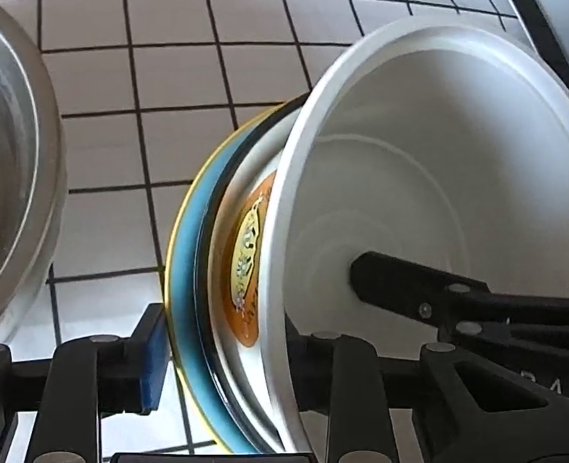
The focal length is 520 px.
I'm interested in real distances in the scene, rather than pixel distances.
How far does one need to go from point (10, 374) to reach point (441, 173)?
14.2 cm

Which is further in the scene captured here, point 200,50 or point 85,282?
point 200,50

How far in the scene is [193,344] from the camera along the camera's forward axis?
0.385 feet

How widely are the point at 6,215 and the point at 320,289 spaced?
12.3cm

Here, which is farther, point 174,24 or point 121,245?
point 174,24

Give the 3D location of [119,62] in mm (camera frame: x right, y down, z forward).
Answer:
(-83, -86, 245)

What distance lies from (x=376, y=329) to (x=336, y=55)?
17.5 centimetres

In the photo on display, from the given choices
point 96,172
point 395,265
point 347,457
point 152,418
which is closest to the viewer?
point 347,457

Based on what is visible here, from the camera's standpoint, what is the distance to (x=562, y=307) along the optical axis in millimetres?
136

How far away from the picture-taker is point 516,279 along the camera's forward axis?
0.181m

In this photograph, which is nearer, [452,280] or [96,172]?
[452,280]

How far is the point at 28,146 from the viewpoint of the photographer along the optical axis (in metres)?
0.163

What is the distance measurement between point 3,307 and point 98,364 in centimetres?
7.7

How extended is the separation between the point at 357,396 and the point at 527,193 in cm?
11.3

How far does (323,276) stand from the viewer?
0.549ft

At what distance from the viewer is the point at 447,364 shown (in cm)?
9.0

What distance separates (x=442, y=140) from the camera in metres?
0.158

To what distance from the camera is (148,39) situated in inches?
10.01

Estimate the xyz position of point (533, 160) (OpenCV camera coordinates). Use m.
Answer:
(0.081, -0.021, 0.153)

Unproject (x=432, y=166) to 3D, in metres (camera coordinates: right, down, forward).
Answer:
(0.050, -0.021, 0.168)

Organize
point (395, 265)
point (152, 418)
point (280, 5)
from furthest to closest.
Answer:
point (280, 5)
point (152, 418)
point (395, 265)

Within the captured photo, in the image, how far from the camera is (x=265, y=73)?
0.272 metres

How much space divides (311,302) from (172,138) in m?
0.121
